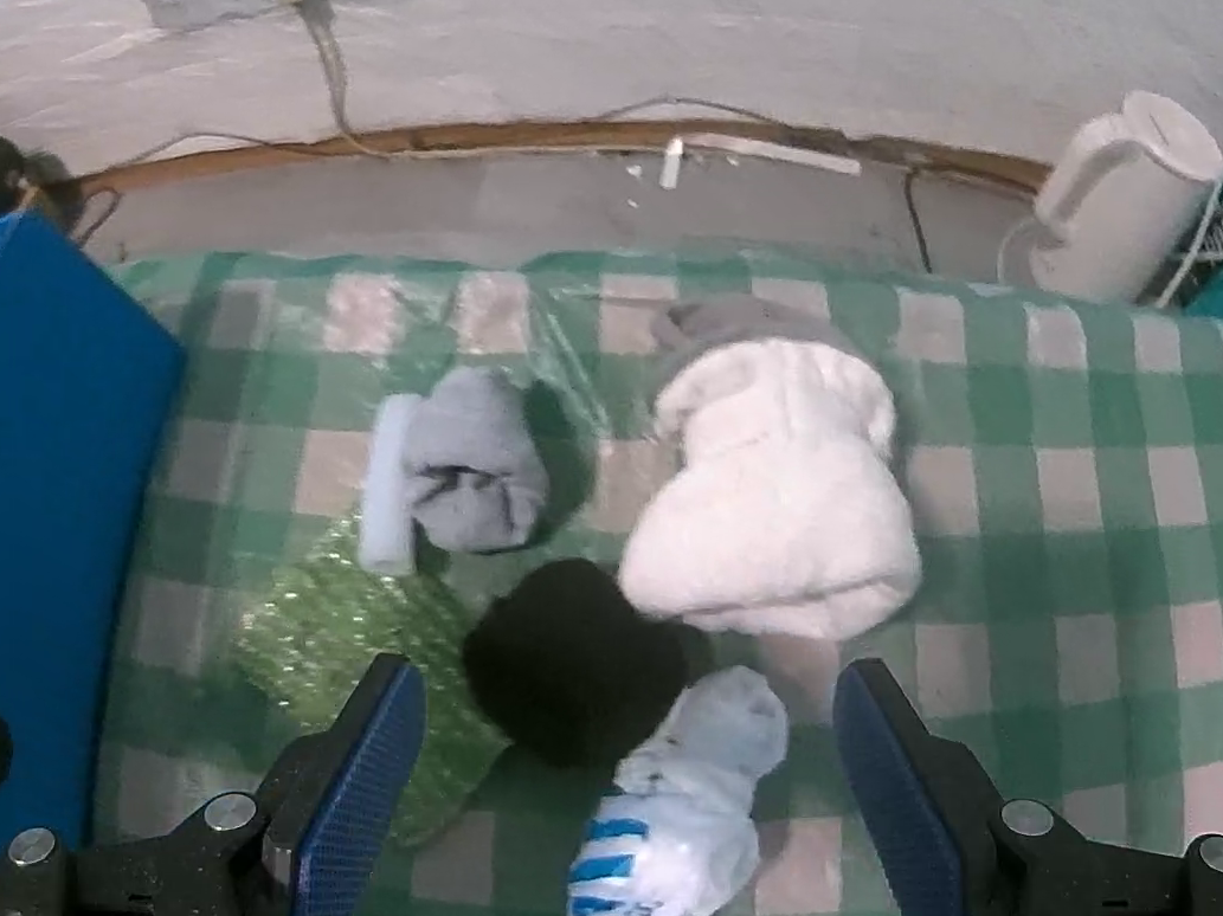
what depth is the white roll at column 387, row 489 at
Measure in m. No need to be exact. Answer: The depth is 0.25 metres.
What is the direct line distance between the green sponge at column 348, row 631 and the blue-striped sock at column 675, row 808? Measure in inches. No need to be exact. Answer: Roughly 5 inches in a straight line.
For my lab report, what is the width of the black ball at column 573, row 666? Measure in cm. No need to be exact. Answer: Just about 6 centimetres.
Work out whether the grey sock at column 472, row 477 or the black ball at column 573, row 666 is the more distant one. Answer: That would be the grey sock.
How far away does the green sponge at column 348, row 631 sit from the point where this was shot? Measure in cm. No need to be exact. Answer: Maybe 24 centimetres.
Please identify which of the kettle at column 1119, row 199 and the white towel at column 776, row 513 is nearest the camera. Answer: I'd say the white towel.
